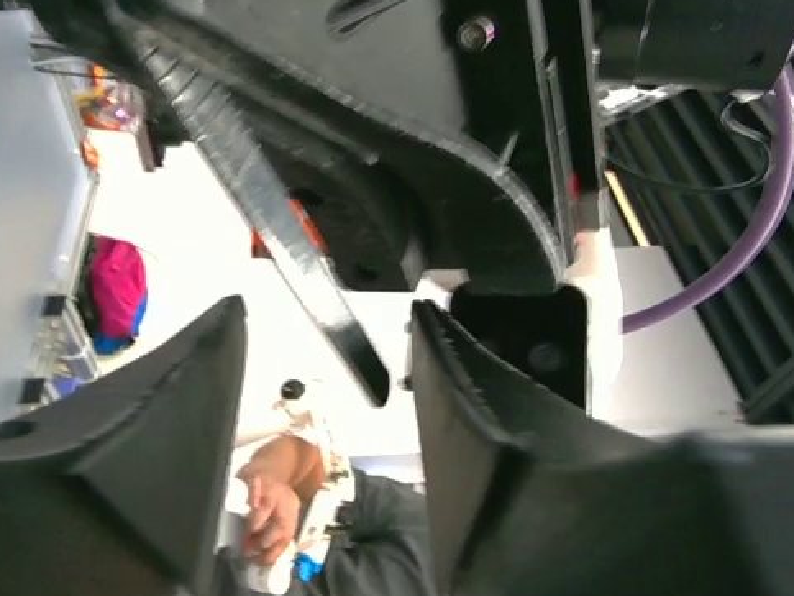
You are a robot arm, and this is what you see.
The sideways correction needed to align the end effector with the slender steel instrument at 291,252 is 5 mm to the left.
